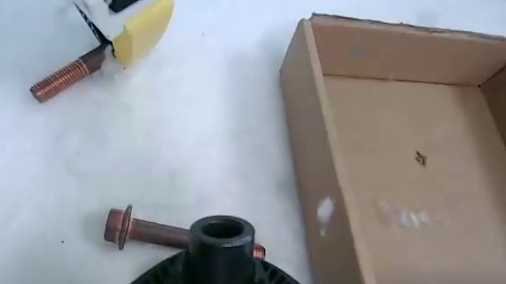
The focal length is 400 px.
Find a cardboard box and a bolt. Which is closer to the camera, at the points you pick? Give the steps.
Cardboard box: pixel (396, 107), depth ≈ 24.6 cm
Bolt: pixel (48, 88), depth ≈ 18.5 cm
Comparison: 18.5 < 24.6
Closer to the camera: bolt
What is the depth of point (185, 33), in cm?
23.4
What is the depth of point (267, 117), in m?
0.226
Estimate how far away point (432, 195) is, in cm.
23.0
